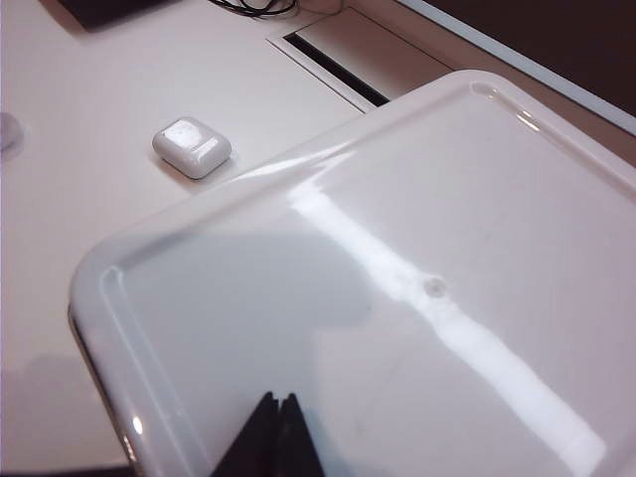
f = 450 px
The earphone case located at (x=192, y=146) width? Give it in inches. It measures about 2in.
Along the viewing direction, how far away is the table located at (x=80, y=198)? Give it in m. About 0.34m from the camera.
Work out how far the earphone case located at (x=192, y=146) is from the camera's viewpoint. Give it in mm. Approximately 347mm.
